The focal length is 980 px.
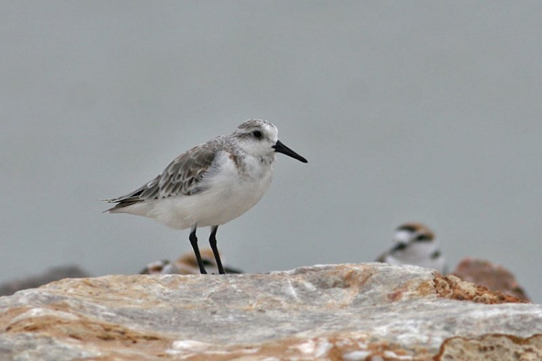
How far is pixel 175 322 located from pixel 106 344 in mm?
801

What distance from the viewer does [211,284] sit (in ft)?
28.6

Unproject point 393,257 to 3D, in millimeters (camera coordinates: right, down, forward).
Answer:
(2789, 1746, 22344)

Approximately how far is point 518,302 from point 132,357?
3475 mm

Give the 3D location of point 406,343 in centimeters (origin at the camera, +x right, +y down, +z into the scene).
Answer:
(91, 109, 657)

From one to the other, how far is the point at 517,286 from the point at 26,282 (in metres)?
10.5

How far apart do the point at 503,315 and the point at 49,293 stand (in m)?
3.49

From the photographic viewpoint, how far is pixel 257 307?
8.08m

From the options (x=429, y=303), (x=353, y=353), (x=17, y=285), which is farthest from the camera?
(x=17, y=285)

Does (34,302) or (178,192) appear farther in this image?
(178,192)

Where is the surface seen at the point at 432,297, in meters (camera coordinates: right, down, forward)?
(1.33, 0.97, 8.07)

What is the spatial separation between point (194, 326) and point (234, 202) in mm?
4824

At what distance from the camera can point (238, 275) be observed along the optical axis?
917cm

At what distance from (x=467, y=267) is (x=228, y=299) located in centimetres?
1347

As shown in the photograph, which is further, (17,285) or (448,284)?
(17,285)

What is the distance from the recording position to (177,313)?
7746mm

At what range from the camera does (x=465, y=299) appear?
26.4 ft

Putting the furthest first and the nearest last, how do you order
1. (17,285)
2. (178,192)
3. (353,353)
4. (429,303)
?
(17,285)
(178,192)
(429,303)
(353,353)

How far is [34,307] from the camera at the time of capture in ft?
23.7

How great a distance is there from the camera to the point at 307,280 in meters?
8.91

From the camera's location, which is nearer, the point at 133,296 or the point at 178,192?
the point at 133,296

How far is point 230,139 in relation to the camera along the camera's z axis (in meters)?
12.5

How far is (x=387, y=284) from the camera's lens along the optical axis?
27.8ft
